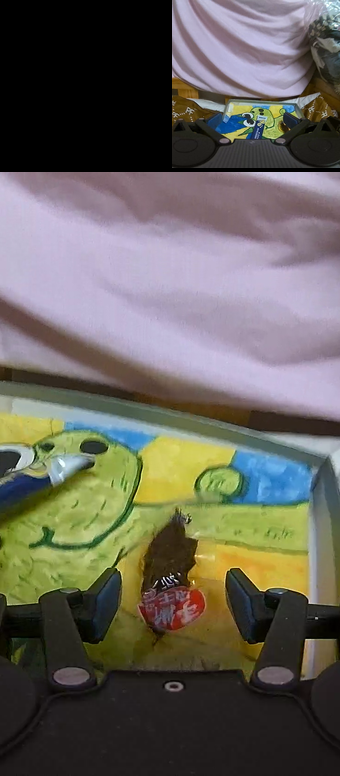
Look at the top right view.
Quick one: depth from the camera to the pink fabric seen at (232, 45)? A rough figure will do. 40cm.
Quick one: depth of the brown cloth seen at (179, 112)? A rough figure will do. 28cm.
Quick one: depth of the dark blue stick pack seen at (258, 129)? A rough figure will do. 34cm.
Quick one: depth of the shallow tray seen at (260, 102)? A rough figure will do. 47cm.
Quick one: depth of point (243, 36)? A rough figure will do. 40cm.
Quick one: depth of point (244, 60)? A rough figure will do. 45cm.
